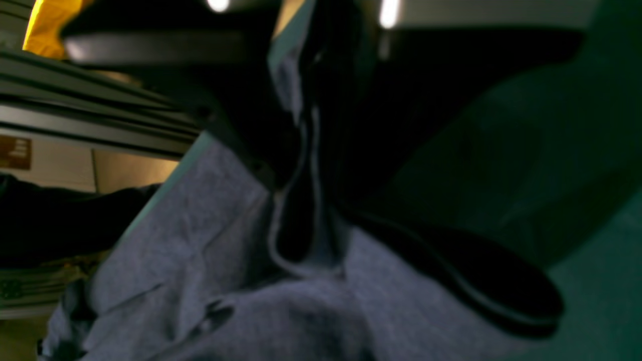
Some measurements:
Q: farther from camera: the point at (x=505, y=148) than the point at (x=31, y=281)?
A: no
Q: Which is the more faraway one, the point at (x=469, y=127) or the point at (x=139, y=293)?
A: the point at (x=139, y=293)
Q: distance camera the point at (x=610, y=145)
A: roughly 9.0 centimeters
Q: Between the point at (x=610, y=145) and the point at (x=31, y=281), what's the distance?
A: roughly 111.4 centimeters
Q: Looking at this photo, what's the depth of the point at (x=137, y=308)?
A: roughly 23.9 centimeters
Q: I want to know how far the point at (x=76, y=108) is from the camera.
A: roughly 25.8 centimeters
